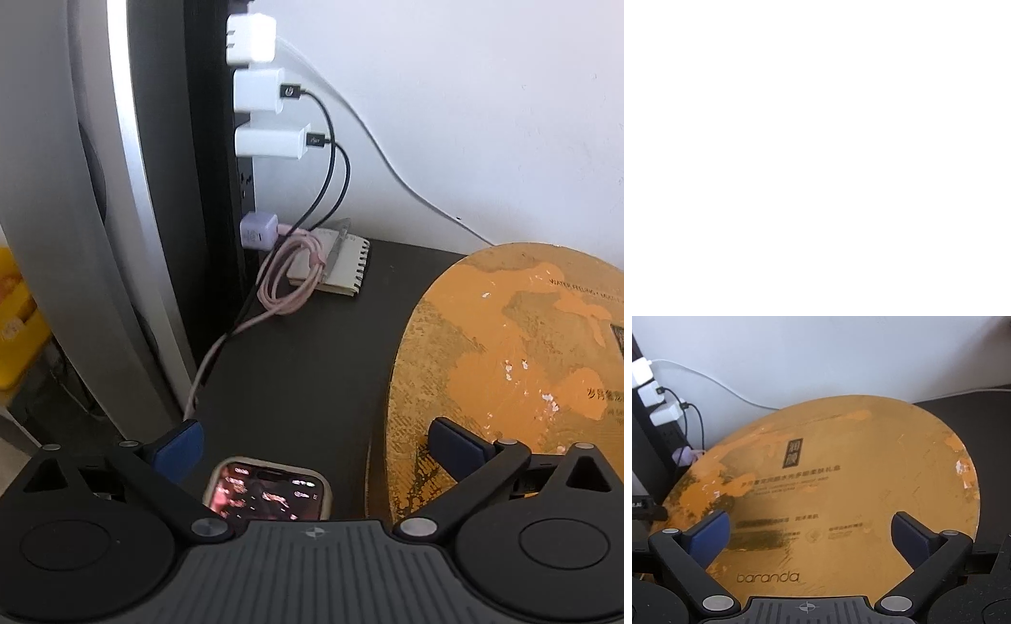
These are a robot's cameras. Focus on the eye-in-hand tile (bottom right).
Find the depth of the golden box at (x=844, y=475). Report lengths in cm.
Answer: 29.7 cm.
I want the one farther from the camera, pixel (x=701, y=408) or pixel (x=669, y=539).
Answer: Pixel (x=701, y=408).
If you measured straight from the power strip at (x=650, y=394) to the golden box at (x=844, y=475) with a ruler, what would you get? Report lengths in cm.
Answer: 44.4 cm.
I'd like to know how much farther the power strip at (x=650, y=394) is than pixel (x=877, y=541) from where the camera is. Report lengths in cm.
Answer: 28.1 cm.
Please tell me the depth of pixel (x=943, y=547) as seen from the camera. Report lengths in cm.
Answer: 8.7 cm.
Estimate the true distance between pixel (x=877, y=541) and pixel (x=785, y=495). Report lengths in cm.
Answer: 11.2 cm.
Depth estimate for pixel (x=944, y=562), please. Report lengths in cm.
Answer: 7.7 cm.
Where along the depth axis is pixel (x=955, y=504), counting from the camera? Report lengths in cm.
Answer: 22.9 cm.
